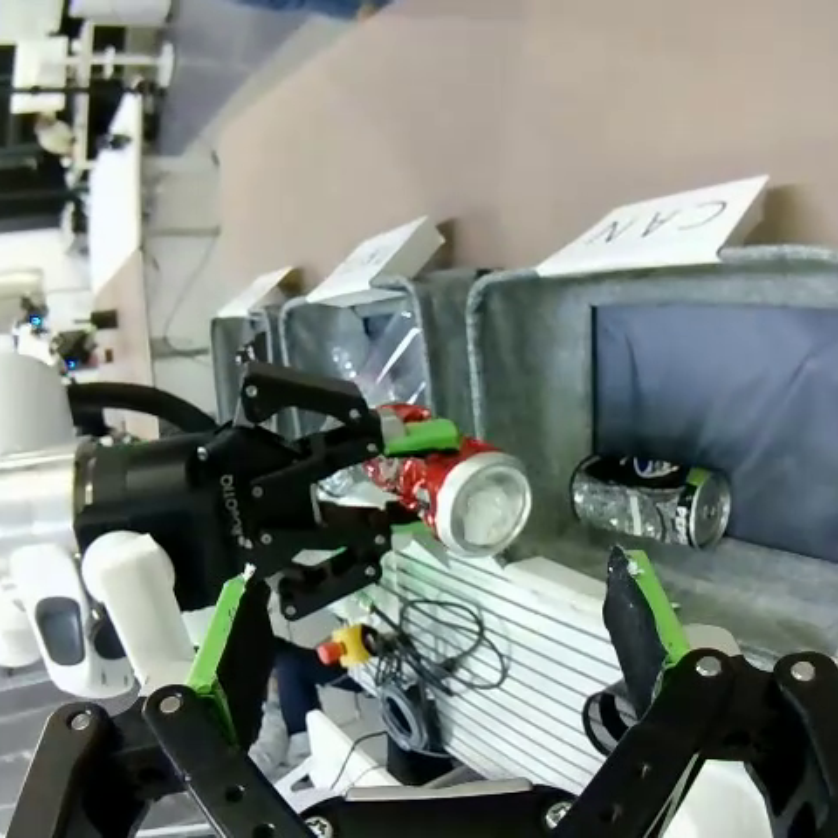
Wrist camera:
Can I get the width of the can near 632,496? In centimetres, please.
Around 5.2 centimetres across.
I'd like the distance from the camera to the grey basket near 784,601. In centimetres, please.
Approximately 34.8 centimetres.
